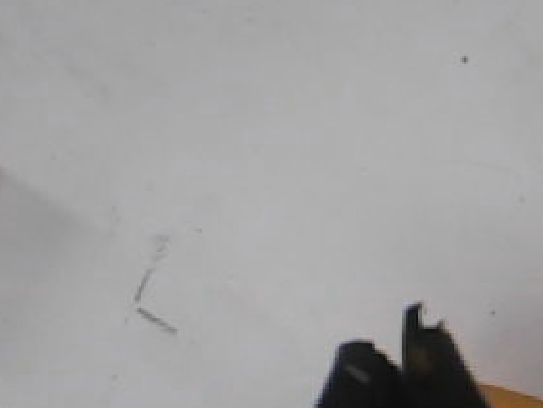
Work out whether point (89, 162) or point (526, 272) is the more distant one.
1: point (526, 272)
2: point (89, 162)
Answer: 2
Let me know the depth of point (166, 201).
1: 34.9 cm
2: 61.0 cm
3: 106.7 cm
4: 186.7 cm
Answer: 1
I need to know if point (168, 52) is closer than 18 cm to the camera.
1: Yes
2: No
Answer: 2
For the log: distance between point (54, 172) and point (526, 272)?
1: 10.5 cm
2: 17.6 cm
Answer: 2
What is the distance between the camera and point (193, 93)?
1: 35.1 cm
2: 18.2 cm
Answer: 1
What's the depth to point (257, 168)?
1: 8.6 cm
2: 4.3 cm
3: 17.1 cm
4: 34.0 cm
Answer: 4
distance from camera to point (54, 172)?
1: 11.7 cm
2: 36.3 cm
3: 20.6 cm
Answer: 2
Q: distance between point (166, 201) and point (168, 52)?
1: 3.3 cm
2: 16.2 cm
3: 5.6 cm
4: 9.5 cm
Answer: 3
